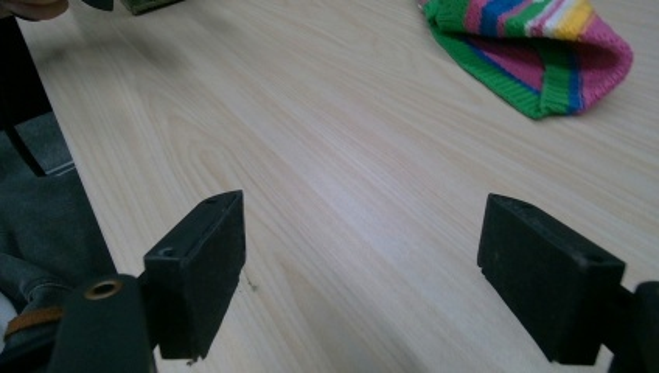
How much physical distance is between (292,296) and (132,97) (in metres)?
0.221

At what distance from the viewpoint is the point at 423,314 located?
14.4 cm

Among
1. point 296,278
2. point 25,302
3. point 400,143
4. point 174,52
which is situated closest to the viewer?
point 296,278

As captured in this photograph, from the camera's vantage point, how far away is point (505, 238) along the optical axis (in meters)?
0.087

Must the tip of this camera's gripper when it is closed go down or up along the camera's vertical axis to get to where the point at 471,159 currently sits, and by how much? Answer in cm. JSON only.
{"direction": "up", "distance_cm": 2.2}

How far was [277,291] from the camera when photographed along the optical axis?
157mm

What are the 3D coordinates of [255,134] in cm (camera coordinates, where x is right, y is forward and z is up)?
(-5.0, 22.9, 3.5)

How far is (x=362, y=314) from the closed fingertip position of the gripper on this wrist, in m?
0.061

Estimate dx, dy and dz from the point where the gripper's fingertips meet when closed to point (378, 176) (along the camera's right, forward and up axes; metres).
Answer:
(0.020, 0.084, 0.012)

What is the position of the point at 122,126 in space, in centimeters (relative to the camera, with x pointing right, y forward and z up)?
(-15.3, 24.8, 4.4)

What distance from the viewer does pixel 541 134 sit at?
206 mm

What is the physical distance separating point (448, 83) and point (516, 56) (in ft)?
0.194

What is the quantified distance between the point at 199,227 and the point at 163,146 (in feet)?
0.585

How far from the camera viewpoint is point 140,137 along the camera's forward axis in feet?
0.781

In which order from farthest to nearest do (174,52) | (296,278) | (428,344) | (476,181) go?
(174,52) > (476,181) > (296,278) > (428,344)

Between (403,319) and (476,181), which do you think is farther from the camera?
(476,181)

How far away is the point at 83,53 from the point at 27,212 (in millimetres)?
165

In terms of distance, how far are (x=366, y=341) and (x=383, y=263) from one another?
36 mm

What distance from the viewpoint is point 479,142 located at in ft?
0.678

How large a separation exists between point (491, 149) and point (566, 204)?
1.93 inches

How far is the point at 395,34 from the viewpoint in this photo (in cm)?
30.0

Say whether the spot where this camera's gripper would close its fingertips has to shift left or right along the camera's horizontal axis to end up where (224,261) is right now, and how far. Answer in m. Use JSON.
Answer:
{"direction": "left", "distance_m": 0.034}

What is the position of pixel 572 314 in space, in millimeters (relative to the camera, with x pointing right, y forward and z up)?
(48, 67, -26)

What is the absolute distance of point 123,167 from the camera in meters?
0.220

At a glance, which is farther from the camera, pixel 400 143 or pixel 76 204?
pixel 76 204

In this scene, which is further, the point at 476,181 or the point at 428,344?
the point at 476,181

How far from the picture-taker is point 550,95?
0.220 metres
